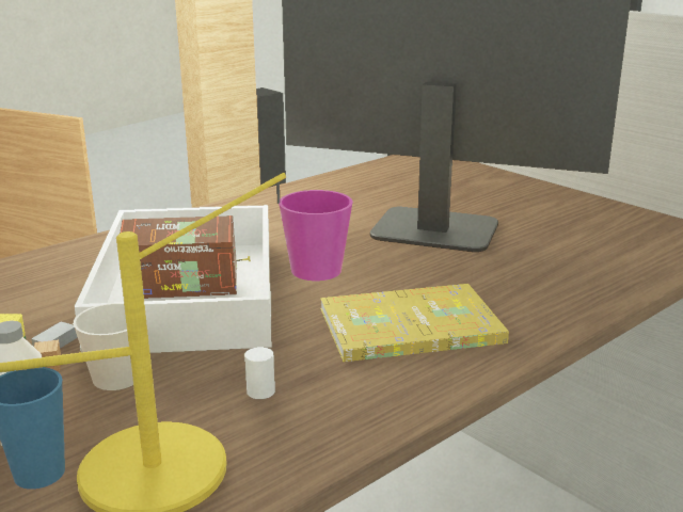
camera to the block at (58, 334) distance pls
Use feet.
3.8
camera to point (15, 226) distance pls
Use feet.
8.0
camera to the book at (411, 322) distance pls
Use feet.
3.9
camera to the box at (187, 257) distance pls
Use feet.
4.1
